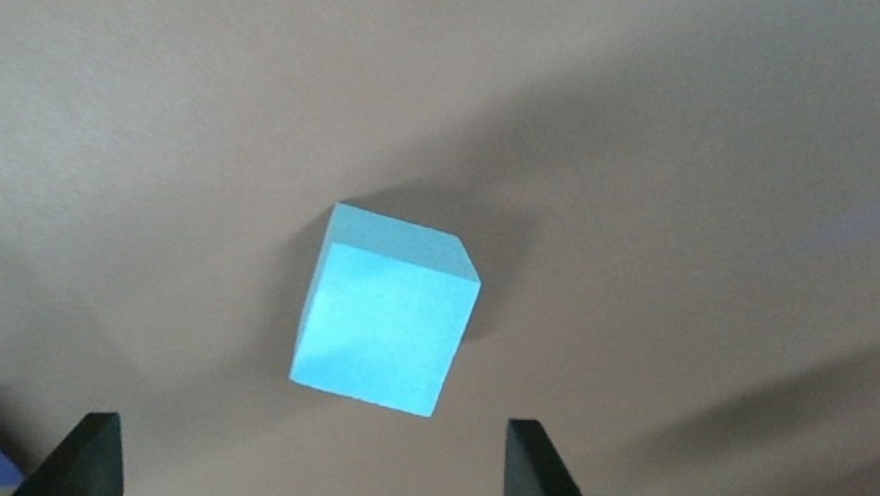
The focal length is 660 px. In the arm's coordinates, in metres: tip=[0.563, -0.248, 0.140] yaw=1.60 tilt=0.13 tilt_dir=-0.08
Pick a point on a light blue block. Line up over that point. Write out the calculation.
Light blue block: pixel (393, 291)
Going straight down, the gripper lands at: (332, 316)
Offset right in the picture ≈ 0.023 m
Offset up in the picture ≈ 0.010 m
Picture right, in the arm's axes = (cos(yaw), sin(yaw)) = (cos(1.60), sin(1.60)) = (-0.029, 1.000)
Picture up, in the arm's axes = (-sin(yaw), cos(yaw)) = (-1.000, -0.029)
Move = offset right · picture right + offset up · picture up = 0.023 · (-0.029, 1.000) + 0.010 · (-1.000, -0.029) = (-0.011, 0.023) m
Goal = tip + move = (0.563, -0.248) + (-0.011, 0.023) = (0.552, -0.225) m
Length of the move = √((-0.011)² + 0.023²) = 0.025 m
Lined up already (within 0.02 m)? 0.025 ≥ 0.02, so no
